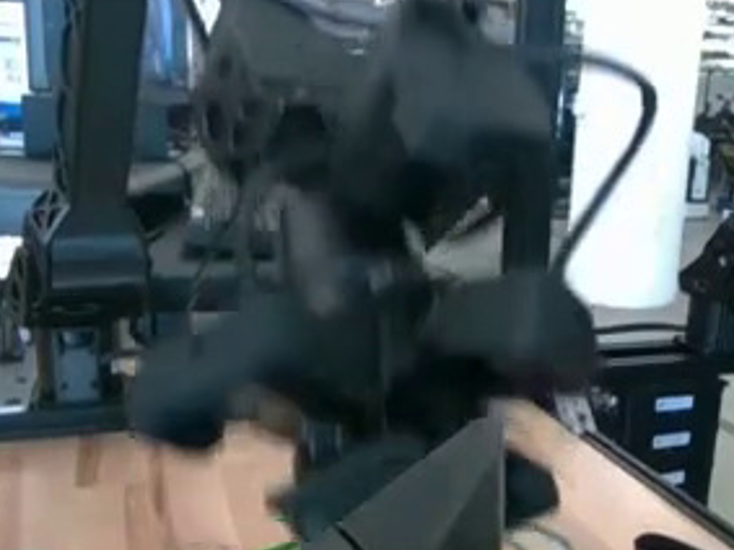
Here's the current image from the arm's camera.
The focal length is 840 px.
**Give the depth of the spot at (188, 468) relative to the camera.
a) 1943 mm b) 1319 mm c) 895 mm d) 608 mm**
d

**i need the depth for the spot at (221, 99)
a) 370 mm b) 96 mm c) 188 mm d) 728 mm**
a

**Quick one: depth of the spot at (452, 444)?
a) 286 mm b) 96 mm c) 166 mm**
b

**Which has the larger distance to the camera, the spot at (597, 530) or the spot at (592, 465)?
a) the spot at (592, 465) b) the spot at (597, 530)**
a

**How do the spot at (623, 252) and the spot at (226, 470) compare, which is closer to the camera?
a) the spot at (623, 252) b) the spot at (226, 470)**
b

